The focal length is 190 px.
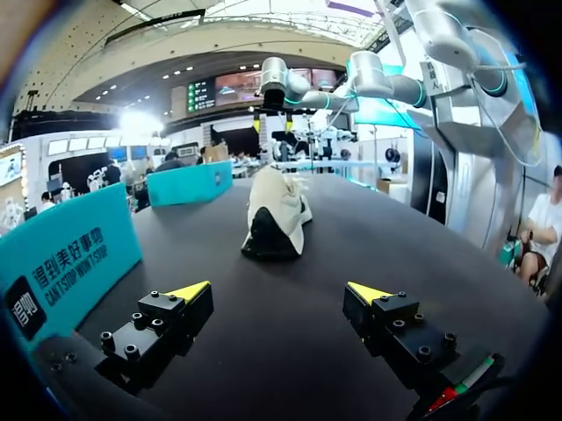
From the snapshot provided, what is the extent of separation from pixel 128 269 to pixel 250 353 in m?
0.253

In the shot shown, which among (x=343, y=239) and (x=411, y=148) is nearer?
(x=343, y=239)

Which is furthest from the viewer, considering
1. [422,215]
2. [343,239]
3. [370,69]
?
[370,69]

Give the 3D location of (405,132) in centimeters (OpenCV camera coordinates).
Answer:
(240.0, -157.0, 268.6)

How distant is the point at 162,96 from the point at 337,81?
20.274 ft

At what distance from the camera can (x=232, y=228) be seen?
393mm

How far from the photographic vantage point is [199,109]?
17.112ft

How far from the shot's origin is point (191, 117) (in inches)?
210.20

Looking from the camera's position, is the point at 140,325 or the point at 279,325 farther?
the point at 279,325

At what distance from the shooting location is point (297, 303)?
0.586 feet

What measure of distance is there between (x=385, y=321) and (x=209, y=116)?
6873 millimetres

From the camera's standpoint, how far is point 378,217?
40.6 centimetres

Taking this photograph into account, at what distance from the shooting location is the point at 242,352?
0.402 ft

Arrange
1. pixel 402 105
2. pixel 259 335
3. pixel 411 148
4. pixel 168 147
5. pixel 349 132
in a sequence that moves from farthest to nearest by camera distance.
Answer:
pixel 168 147 > pixel 349 132 > pixel 411 148 > pixel 402 105 > pixel 259 335

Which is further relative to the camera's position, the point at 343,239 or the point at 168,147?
the point at 168,147

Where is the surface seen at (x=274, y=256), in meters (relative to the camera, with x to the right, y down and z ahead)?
(-0.007, 0.059, 0.260)

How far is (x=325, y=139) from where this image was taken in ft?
10.052

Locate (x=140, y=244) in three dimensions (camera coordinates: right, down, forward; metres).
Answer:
(-0.309, 0.065, 0.325)

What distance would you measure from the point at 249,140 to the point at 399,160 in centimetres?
446.9

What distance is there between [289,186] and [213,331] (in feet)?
0.693

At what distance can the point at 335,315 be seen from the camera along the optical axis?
0.157m

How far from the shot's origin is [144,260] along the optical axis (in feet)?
0.857

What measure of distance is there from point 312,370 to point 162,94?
768.6 cm
